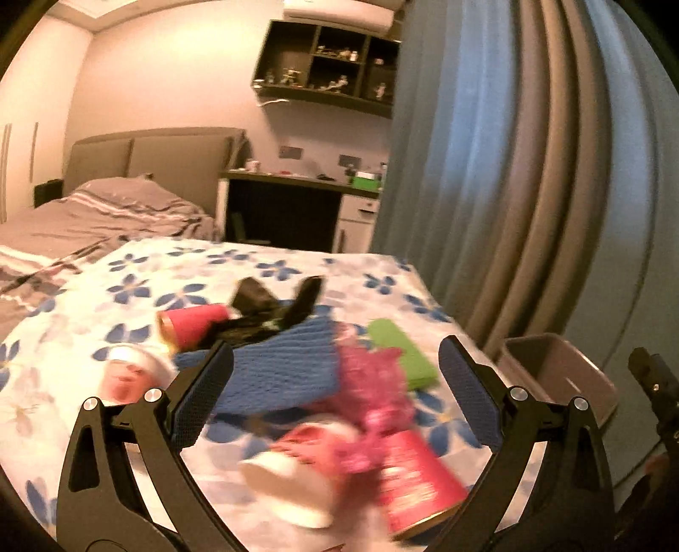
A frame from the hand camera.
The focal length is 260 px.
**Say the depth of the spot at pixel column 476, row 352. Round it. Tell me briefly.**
15 in, roughly.

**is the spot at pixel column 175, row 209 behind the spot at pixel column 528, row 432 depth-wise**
Yes.

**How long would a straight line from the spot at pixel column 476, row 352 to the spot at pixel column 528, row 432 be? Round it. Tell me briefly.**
Just about 16 in.

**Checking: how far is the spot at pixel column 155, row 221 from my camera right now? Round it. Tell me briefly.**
45 in, roughly.

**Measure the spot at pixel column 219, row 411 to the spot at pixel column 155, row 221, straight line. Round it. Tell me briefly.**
Approximately 54 in.

